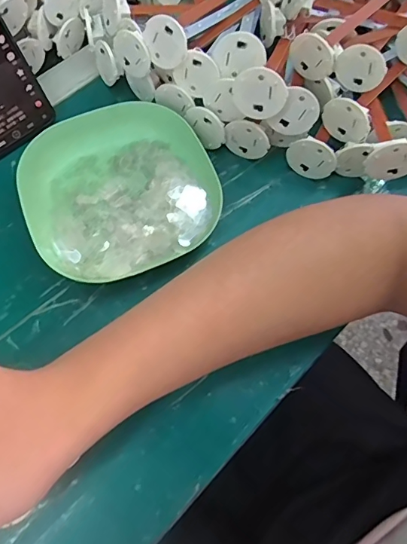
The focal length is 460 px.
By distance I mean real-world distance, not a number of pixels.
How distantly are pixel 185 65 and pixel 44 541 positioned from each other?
0.33 metres

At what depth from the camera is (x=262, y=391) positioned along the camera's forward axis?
1.055ft

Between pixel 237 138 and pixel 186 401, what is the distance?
0.20 m

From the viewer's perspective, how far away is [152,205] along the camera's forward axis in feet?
1.15

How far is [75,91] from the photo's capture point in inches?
15.66

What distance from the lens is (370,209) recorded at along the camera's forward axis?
0.958ft

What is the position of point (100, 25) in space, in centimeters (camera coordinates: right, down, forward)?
(-9.2, -22.0, 37.8)

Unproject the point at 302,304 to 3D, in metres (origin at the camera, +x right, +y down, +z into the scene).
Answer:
(0.054, 0.017, 0.262)

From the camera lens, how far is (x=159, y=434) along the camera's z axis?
30.8 centimetres

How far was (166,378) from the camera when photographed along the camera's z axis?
23.3 cm

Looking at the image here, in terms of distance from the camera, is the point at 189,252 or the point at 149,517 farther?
the point at 189,252

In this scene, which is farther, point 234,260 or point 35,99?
point 35,99

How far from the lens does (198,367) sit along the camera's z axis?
0.24m

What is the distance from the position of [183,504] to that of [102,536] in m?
0.05

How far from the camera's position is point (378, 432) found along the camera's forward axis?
504 mm

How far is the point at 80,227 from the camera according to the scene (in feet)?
1.12

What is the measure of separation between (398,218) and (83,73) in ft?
0.99

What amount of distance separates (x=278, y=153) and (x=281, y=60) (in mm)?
86

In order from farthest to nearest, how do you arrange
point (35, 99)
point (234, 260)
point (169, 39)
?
point (35, 99), point (169, 39), point (234, 260)

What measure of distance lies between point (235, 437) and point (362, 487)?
241mm

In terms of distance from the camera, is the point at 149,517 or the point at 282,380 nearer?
the point at 149,517

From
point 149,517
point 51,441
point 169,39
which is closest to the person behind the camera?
point 51,441

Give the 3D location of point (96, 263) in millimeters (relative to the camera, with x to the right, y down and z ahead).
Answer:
(-78, -7, 330)
